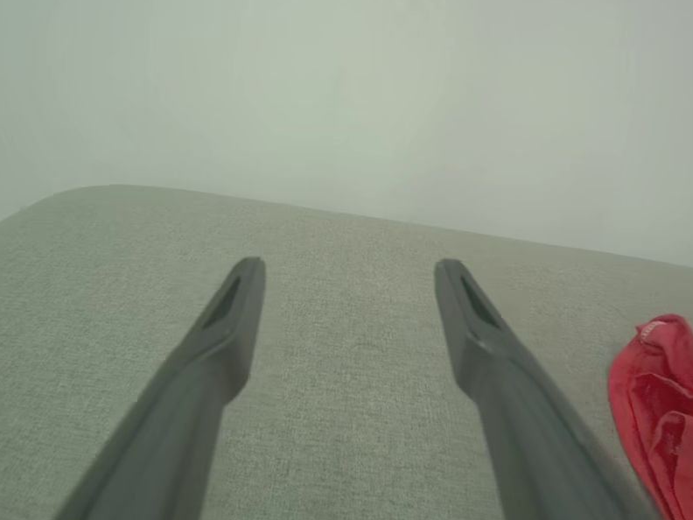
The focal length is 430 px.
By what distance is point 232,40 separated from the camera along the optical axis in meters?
0.574

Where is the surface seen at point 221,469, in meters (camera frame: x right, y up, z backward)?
(-0.062, -0.104, -0.207)

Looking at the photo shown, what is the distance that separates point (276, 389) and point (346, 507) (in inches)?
3.00

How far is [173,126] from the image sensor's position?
0.628 m

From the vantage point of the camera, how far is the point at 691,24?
55.8cm

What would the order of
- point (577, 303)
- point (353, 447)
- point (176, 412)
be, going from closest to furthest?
point (176, 412) < point (353, 447) < point (577, 303)

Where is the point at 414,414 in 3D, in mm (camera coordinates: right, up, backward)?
(40, -90, -248)

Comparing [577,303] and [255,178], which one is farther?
[255,178]

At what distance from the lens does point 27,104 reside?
0.613 metres

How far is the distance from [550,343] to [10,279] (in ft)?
1.351

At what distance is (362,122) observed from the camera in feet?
2.048

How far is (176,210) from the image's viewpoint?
0.447 m

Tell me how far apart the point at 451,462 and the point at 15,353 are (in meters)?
0.265

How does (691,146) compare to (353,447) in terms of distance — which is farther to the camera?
(691,146)

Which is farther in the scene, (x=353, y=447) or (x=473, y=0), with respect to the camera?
(x=473, y=0)

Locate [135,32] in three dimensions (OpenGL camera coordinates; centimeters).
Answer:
(-29.2, 31.6, -57.0)

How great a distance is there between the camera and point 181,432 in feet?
0.220

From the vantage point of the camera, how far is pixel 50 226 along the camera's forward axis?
391 mm

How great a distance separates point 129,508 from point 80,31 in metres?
0.712

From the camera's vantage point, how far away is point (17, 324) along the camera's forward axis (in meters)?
0.270

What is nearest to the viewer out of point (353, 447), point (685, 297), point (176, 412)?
point (176, 412)

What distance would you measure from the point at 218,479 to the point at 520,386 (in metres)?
0.180

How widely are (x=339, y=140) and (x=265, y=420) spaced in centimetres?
48.6
